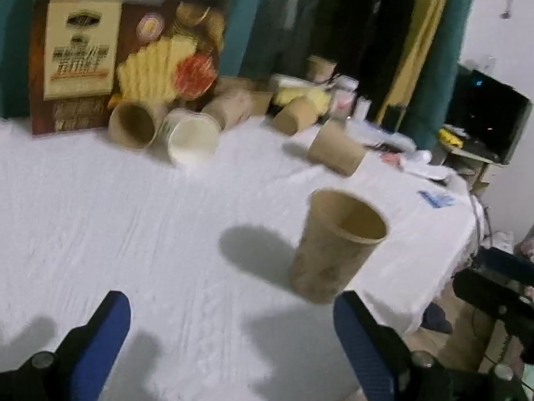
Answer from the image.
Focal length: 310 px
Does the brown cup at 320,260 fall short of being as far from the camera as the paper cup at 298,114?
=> yes
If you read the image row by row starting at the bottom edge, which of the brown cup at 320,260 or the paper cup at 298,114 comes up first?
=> the brown cup
